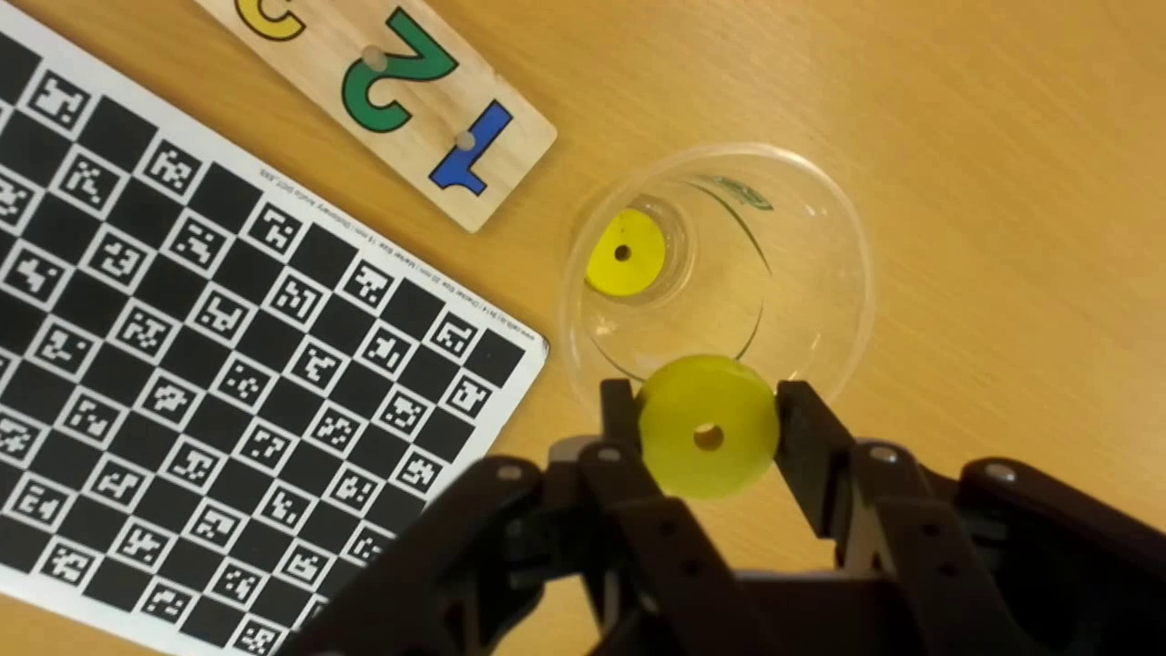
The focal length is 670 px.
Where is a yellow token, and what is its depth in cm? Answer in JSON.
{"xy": [710, 426], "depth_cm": 16.9}
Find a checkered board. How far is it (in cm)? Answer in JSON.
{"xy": [260, 381], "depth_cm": 26.9}
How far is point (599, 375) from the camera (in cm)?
30.6
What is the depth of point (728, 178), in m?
0.29
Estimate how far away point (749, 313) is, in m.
0.31
